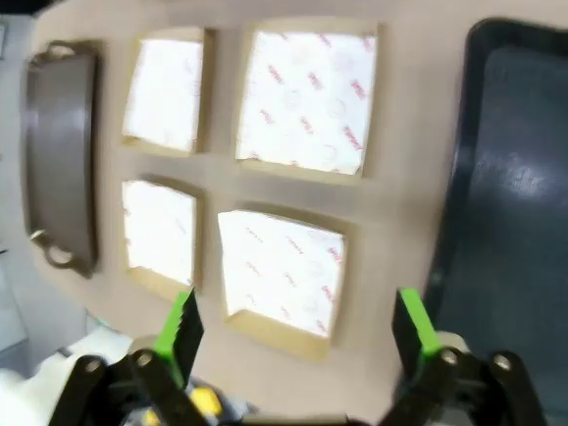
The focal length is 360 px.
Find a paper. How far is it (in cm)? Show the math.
Pixel: (309, 80)
Edges: (298, 166), (316, 33)
Size in the image = sqrt((316 - 298)**2 + (166 - 33)**2) = 134 px
True size ~ 13.3 cm
Distance = focal length * true size / size in the image = 360 * 13.3 / 134 = 35.7 cm
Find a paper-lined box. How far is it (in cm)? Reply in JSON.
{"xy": [167, 97], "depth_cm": 40.8}
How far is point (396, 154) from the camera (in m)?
0.305
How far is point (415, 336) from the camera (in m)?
0.109
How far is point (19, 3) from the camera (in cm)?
160.8
